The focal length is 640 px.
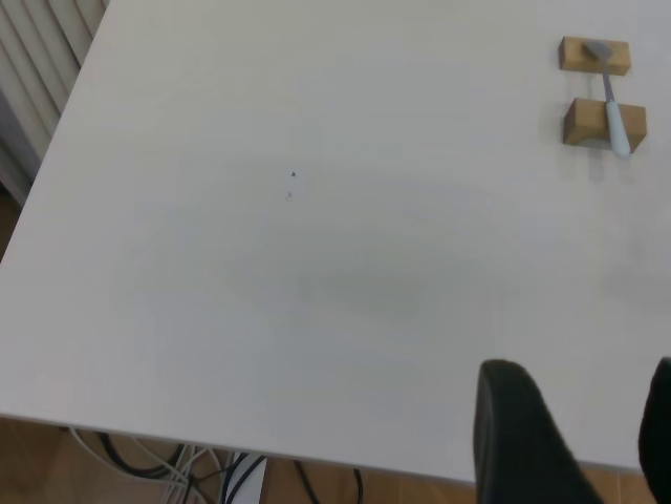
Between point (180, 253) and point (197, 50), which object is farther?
point (197, 50)

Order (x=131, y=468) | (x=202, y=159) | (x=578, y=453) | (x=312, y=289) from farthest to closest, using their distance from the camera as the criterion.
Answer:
(x=131, y=468), (x=202, y=159), (x=312, y=289), (x=578, y=453)

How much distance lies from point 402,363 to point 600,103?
0.933 ft

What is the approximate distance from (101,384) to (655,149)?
49.6 centimetres

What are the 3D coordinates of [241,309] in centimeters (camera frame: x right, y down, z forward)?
(-7.8, 3.9, 49.8)

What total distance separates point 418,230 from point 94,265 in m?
0.26

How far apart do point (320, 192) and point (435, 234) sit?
0.10m

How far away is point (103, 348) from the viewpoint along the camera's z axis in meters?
0.48

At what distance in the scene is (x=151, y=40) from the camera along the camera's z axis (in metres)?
0.62

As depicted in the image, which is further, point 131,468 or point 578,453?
point 131,468

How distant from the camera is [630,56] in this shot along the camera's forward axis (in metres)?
0.61

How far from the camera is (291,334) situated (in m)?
0.49

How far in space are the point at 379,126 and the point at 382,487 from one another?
90.8cm

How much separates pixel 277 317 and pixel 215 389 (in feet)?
0.23

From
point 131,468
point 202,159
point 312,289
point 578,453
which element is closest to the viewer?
point 578,453

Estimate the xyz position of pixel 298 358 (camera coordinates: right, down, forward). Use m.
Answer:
(-0.033, 0.074, 0.479)

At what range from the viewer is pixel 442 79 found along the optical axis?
23.72 inches

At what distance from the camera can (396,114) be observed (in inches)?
22.98

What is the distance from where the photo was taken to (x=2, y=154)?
2.211ft

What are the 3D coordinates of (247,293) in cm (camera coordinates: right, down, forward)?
(-7.4, 2.7, 50.4)

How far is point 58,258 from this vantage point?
518mm

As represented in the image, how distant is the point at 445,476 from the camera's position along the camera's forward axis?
0.44 metres
